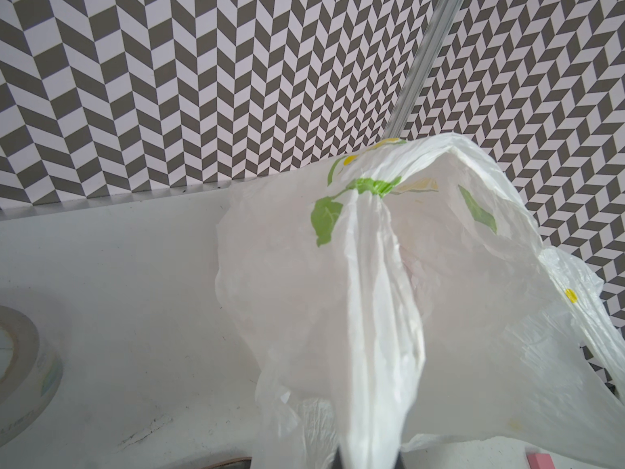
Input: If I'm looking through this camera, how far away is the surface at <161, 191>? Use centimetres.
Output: 46.5 cm
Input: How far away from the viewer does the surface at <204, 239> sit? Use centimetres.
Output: 42.0 cm
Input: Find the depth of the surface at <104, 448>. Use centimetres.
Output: 25.0 cm
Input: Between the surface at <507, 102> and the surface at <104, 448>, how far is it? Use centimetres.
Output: 71.7 cm
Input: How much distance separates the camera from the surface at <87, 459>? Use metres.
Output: 0.244 m
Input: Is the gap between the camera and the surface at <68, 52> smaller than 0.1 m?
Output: No
